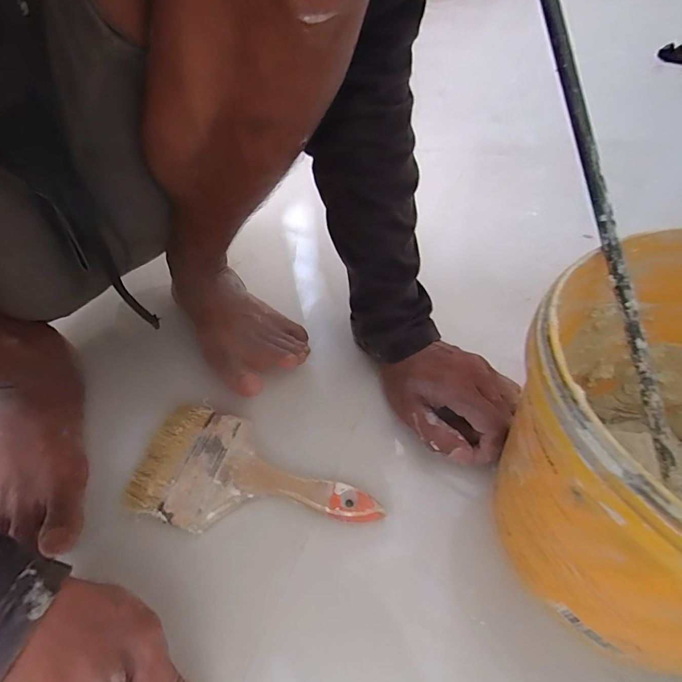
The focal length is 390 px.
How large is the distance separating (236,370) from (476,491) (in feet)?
0.758

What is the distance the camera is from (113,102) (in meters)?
0.215

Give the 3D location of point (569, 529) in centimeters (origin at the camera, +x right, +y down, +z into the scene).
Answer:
(10.7, 8.9, 19.7)

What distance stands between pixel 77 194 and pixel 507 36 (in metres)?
0.980

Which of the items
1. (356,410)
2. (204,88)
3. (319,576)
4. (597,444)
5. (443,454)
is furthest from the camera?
(356,410)

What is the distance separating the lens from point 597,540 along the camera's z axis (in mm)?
179

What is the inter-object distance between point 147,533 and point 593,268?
36.9 cm

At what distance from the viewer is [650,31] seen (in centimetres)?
88.8

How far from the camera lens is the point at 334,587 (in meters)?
0.290

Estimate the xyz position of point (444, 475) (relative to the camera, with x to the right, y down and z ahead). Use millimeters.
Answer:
(81, 106, 323)

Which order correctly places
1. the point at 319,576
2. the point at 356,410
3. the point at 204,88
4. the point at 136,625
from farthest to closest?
the point at 356,410, the point at 319,576, the point at 136,625, the point at 204,88

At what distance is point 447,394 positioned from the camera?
318 mm

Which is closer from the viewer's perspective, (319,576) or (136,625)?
(136,625)

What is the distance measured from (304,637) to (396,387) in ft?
0.631

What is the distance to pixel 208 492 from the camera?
0.318 metres

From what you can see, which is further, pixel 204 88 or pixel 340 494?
pixel 340 494

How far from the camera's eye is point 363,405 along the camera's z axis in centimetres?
38.0

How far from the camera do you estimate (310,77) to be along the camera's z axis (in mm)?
181

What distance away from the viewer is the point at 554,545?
0.216 m

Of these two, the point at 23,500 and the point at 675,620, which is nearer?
the point at 675,620

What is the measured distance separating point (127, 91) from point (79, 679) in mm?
306

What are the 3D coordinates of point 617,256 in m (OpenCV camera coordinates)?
(0.141, -0.045, 0.208)

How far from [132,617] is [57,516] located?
14.7 cm
